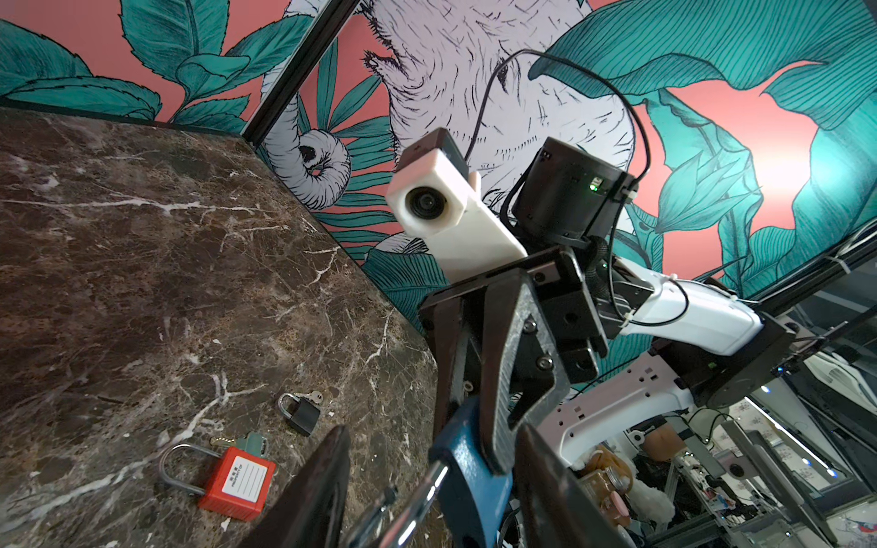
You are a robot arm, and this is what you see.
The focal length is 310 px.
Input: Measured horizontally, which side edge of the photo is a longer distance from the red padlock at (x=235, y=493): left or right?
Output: right
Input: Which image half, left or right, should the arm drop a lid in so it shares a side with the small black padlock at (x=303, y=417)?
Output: left
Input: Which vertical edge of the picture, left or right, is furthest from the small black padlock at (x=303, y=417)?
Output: right
